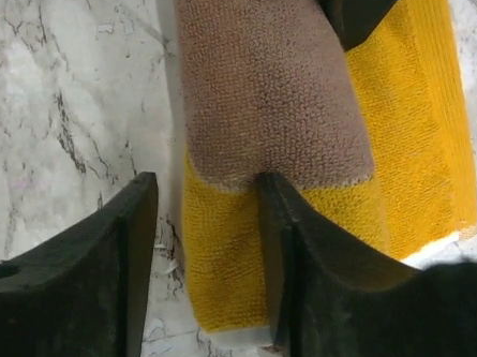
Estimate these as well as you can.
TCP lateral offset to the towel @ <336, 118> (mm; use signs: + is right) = +41
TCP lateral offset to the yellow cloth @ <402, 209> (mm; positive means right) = +75
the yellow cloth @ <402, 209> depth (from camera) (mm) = 185
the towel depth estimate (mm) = 149
